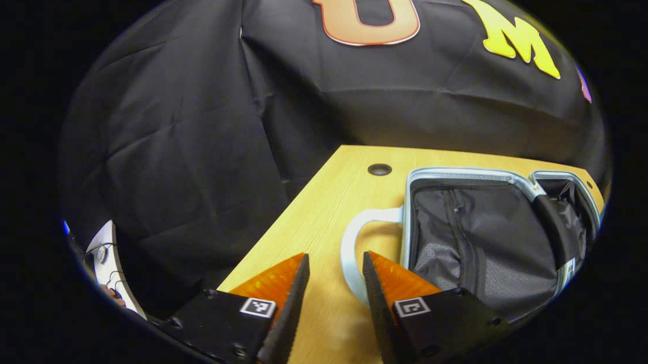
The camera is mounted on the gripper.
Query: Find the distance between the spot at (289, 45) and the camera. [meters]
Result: It's about 0.390 m away.
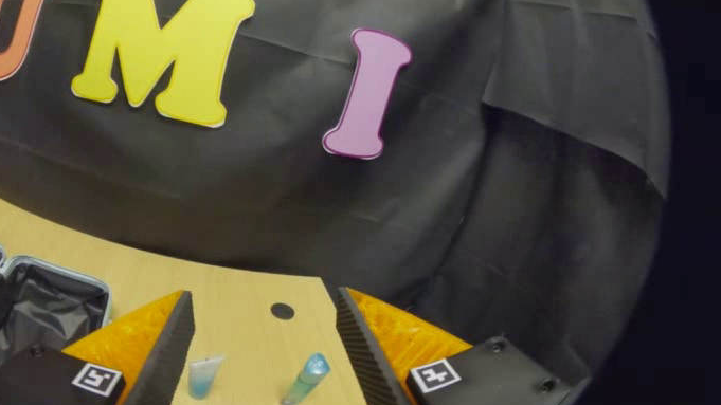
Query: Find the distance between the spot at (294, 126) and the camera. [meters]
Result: It's about 0.715 m away.
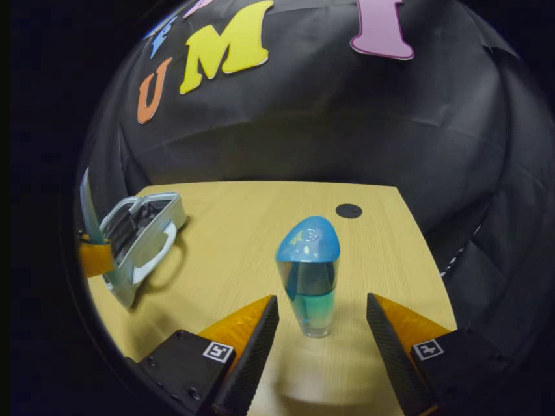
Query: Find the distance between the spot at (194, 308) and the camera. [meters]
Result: It's about 0.275 m away.
